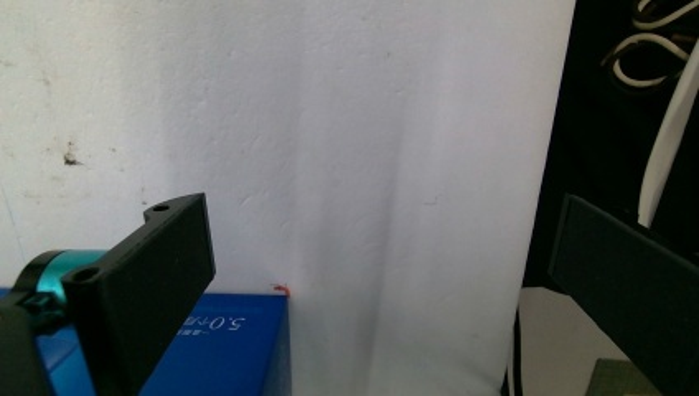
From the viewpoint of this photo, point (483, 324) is 22.7 centimetres away.
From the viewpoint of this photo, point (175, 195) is 19.8 centimetres away.
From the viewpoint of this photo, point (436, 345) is 23.1 centimetres away.
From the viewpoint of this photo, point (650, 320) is 6.4 centimetres away.
